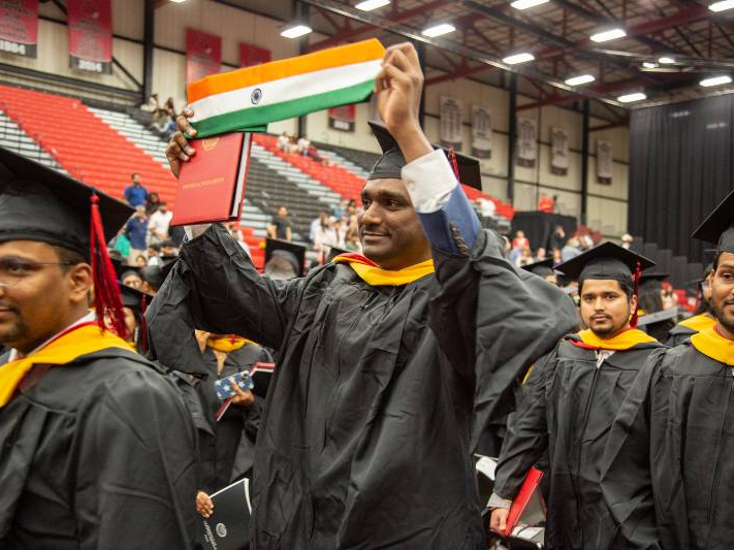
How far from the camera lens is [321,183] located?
2164 centimetres

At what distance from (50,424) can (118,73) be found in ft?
68.3

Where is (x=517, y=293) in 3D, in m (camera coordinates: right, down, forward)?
(0.35, 0.04, 1.83)

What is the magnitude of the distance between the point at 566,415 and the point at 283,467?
6.54ft

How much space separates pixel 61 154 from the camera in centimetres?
1638

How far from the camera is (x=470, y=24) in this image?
2226cm

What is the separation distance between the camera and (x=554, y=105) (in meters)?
31.9

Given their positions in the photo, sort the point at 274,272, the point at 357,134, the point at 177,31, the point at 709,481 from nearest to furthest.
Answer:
the point at 709,481 → the point at 274,272 → the point at 177,31 → the point at 357,134

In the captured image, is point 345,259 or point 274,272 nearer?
point 345,259

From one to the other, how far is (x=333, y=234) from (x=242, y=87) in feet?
42.0

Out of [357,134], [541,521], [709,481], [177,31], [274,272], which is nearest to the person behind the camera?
[709,481]

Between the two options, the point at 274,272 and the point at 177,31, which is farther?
the point at 177,31

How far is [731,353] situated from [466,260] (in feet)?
5.11

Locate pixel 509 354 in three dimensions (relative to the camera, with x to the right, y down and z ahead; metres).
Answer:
(0.33, 0.18, 1.80)

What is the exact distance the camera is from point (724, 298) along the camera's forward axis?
2940 mm

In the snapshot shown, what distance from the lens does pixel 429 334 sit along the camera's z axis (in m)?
2.22

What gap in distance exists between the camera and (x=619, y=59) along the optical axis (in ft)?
76.5

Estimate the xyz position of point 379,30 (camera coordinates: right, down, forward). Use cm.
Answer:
(37, -723, 2313)

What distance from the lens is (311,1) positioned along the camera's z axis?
61.1 feet

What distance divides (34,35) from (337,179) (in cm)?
856

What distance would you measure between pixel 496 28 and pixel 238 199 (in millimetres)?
23665

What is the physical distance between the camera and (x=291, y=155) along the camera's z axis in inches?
889

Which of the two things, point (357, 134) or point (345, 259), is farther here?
point (357, 134)
